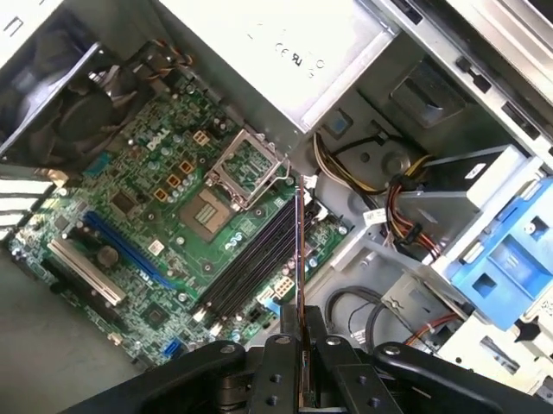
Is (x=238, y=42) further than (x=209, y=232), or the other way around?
(x=209, y=232)

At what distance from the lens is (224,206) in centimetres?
33.6

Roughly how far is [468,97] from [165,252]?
0.285 m

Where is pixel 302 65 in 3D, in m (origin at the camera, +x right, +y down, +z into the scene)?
(0.015, -0.083, 0.194)

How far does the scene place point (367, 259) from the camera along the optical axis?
0.338m

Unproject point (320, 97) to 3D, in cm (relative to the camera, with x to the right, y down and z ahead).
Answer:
(2.5, -6.5, 19.5)

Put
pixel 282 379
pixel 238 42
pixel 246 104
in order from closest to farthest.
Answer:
pixel 282 379 → pixel 238 42 → pixel 246 104

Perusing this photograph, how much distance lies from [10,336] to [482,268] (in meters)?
0.341

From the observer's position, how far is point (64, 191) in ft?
1.088

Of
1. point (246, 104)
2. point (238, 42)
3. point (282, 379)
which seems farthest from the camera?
point (246, 104)

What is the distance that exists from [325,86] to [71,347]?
30.5cm

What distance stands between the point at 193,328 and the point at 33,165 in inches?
8.10

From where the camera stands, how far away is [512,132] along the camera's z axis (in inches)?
7.50

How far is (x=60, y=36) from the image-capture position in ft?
0.621

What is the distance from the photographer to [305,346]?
133mm

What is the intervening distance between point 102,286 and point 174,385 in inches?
10.82

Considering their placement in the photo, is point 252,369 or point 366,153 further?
point 366,153

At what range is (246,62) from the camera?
193 millimetres

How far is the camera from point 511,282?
7.46 inches

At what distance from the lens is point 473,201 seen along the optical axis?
19.8 cm

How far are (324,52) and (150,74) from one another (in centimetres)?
17.1

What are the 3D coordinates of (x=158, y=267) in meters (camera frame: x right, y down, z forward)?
(-0.118, 0.057, 0.339)

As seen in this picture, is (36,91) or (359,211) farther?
(359,211)
